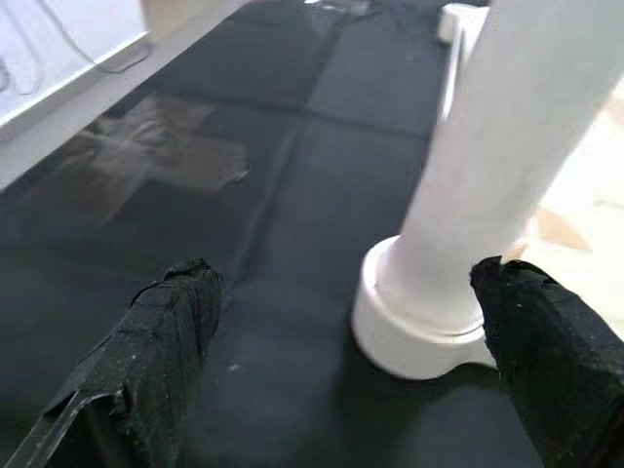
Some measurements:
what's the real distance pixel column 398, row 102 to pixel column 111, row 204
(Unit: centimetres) 25.9 cm
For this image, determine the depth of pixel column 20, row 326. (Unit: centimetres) 17.2 cm
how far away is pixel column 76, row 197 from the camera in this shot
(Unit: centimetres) 23.5 cm
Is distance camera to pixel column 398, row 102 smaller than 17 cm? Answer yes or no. no
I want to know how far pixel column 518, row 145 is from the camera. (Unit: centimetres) 11.0 cm
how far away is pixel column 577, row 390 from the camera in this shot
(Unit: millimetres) 65 mm
